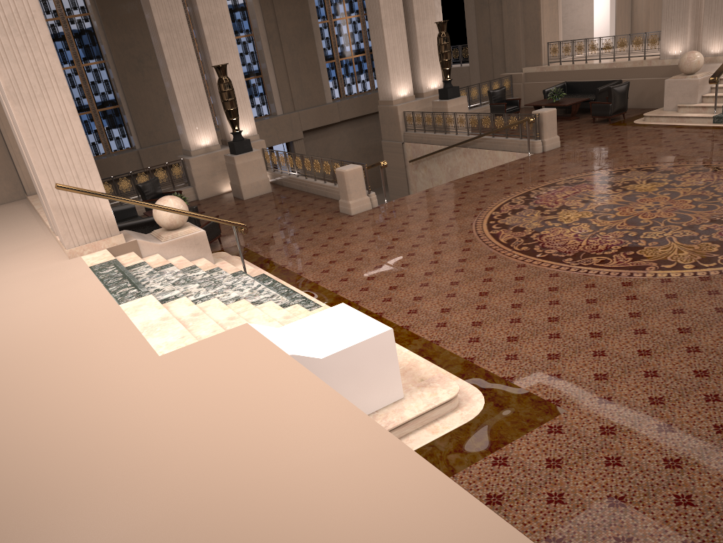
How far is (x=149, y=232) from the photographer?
1137cm

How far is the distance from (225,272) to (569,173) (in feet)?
22.5

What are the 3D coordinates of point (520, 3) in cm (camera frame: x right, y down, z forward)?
(461, -771, 1926)

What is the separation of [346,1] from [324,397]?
75.7 feet

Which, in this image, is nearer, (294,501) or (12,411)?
(294,501)

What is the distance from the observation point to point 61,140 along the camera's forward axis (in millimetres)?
7949

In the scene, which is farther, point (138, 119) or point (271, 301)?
point (138, 119)

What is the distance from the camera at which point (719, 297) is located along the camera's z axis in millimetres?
6345

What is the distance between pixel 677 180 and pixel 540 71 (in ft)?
32.3

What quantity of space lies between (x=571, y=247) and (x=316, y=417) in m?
5.66

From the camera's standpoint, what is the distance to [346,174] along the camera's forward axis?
450 inches

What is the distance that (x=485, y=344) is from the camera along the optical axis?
625cm

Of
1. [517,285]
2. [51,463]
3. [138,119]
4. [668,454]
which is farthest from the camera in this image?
[138,119]

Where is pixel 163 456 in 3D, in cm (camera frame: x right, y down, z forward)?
(-117, 109, 361)

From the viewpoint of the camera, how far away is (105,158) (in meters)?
20.3

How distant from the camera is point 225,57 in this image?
1520cm

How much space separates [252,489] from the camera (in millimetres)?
3179

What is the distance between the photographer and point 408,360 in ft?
19.3

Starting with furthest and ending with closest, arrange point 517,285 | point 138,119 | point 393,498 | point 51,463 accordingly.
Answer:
point 138,119
point 517,285
point 51,463
point 393,498

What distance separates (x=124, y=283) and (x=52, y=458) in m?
3.31

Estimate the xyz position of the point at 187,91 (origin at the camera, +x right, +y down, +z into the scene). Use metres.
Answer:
(-3.98, -4.07, 14.89)

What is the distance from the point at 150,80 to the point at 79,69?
2.10 metres

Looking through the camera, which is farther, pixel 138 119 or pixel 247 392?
pixel 138 119
